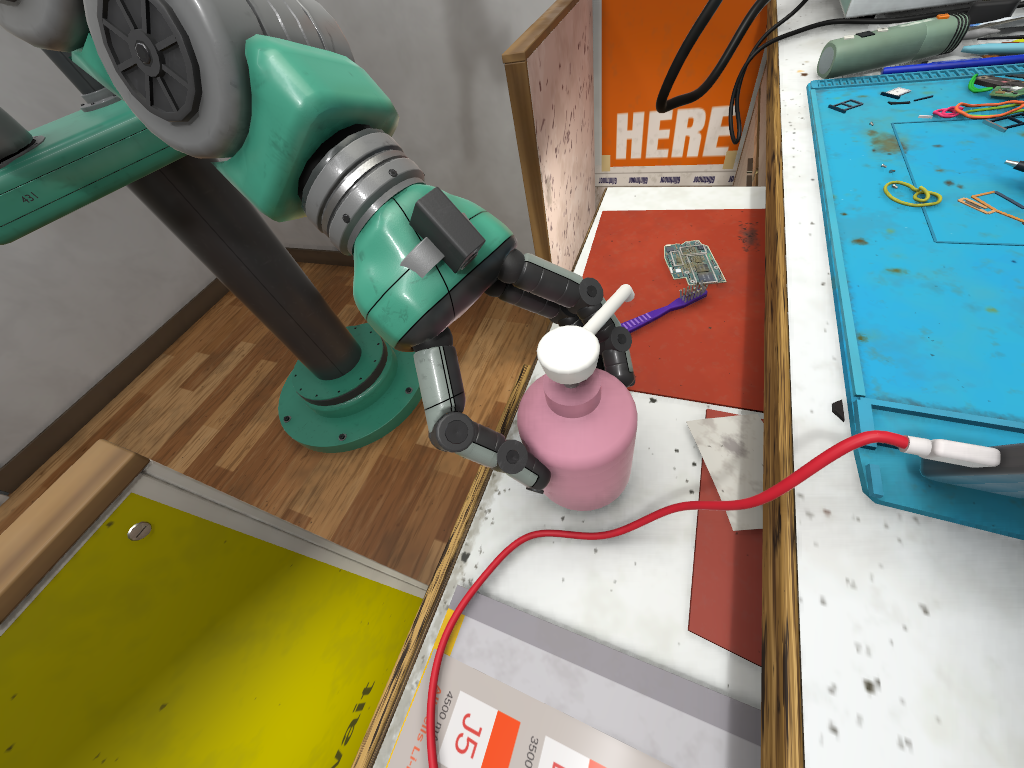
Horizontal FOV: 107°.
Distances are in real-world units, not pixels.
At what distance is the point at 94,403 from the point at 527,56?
6.686 feet

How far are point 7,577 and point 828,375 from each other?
1.444ft

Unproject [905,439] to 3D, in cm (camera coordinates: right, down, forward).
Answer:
(14.2, 2.0, 13.7)

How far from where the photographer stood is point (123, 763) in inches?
9.92

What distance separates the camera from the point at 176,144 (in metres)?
0.167

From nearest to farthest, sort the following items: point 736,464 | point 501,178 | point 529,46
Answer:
point 736,464
point 529,46
point 501,178

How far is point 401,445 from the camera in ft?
3.844

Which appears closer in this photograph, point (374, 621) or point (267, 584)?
point (267, 584)

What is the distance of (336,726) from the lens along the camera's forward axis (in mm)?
457

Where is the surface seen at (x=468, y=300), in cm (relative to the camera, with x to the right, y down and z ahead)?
(-2.2, -4.3, 19.4)

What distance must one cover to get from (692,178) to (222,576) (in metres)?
1.236

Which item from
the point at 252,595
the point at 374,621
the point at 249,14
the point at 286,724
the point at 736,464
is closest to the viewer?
the point at 249,14

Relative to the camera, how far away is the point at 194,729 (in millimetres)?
293

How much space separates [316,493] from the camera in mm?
1128

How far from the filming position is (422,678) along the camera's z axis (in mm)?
218

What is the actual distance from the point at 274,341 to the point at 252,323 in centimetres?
22.1

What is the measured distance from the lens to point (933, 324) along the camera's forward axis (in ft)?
0.686

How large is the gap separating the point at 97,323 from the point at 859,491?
226.0 cm

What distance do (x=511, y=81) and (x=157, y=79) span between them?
0.599 metres

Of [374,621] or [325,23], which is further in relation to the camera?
[374,621]

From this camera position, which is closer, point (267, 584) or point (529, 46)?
point (267, 584)

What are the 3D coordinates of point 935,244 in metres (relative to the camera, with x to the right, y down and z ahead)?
(0.270, -0.089, 0.242)

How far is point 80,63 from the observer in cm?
16.8
